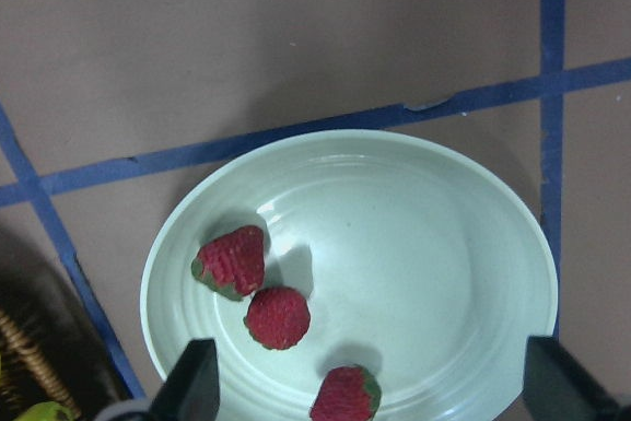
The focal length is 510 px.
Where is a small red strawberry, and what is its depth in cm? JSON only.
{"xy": [348, 399], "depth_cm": 26.5}
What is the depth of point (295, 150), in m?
0.209
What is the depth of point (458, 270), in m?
0.253
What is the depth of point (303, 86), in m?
0.218
